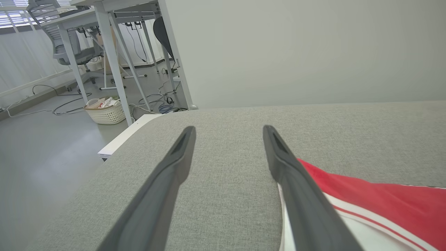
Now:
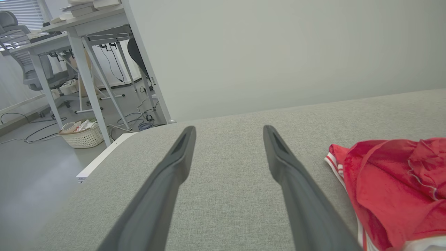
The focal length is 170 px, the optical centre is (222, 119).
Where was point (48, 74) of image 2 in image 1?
[76, 50]
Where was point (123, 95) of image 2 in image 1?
[145, 76]
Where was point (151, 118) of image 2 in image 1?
[171, 101]
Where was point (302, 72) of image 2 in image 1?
[345, 64]
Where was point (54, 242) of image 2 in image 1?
[72, 227]
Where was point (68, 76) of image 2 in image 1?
[94, 52]
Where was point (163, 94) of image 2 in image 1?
[186, 78]
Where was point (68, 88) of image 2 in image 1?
[94, 65]
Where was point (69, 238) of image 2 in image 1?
[87, 226]
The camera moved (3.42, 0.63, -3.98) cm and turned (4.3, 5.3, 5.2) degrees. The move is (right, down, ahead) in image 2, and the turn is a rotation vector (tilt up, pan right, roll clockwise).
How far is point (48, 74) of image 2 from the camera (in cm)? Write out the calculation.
Match in image 1: (76, 50)
Lens distortion: too large to triangulate
Depth by eye ≈ 192.1 cm
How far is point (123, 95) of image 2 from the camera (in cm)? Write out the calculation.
Match in image 1: (145, 76)
Lens distortion: small
With the camera's turn undone = (145, 76) rotated by (-4.3, -5.3, -5.2) degrees = (123, 96)
Disparity in y = 96 − 95 = 1 px, too small to triangulate
Depth by eye ≈ 244.4 cm
